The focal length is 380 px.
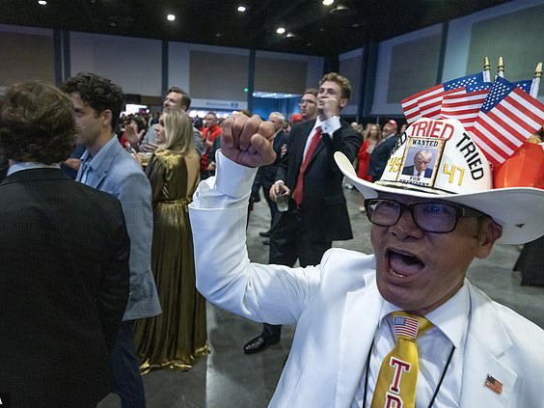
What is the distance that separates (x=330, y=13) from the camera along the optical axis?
10.6 m

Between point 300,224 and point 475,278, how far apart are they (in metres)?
2.71

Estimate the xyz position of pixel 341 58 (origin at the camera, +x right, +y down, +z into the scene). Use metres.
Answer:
(3.17, -6.61, 17.22)

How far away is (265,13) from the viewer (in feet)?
37.7

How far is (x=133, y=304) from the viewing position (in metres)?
1.77

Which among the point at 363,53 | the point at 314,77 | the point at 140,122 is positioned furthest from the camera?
the point at 314,77

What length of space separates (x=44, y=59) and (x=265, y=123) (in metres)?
16.9

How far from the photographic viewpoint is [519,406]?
847 mm

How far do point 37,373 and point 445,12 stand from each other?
1243 cm

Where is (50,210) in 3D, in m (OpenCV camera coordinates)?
(-0.68, 0.02, 1.16)

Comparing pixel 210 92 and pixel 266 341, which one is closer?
pixel 266 341

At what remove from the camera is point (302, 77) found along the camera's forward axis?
1831cm

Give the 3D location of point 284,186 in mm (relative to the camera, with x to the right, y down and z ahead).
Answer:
(85, -122, 2679)

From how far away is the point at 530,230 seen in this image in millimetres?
972

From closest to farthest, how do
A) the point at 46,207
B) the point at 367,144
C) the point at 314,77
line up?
the point at 46,207 < the point at 367,144 < the point at 314,77

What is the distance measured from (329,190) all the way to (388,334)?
1.77 meters

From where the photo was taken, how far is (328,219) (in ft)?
8.86

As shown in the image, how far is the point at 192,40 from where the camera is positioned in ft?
51.3

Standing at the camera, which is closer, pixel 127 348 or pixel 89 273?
pixel 89 273

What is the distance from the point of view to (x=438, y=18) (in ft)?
37.5

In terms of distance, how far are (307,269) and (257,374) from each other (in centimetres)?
165

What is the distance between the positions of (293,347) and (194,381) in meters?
1.66

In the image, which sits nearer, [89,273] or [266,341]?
[89,273]
